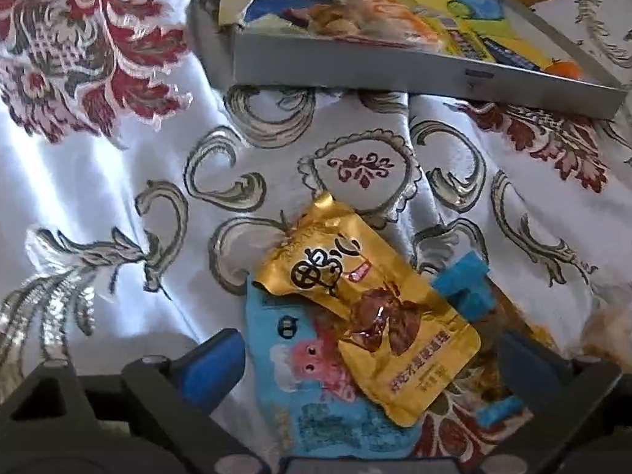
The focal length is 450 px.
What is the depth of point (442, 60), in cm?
28.7
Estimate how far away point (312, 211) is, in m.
0.209
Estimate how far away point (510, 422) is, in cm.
18.6
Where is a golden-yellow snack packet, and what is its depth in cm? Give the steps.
Pixel: (404, 342)
Endpoints: (290, 234), (445, 386)
Size in the image = √((445 - 290)² + (386 - 234)²) = 217 px
Real size ≈ 9.5 cm
Depth = focal length · real size / size in the image = 450 · 9.5 / 217 = 19.7 cm
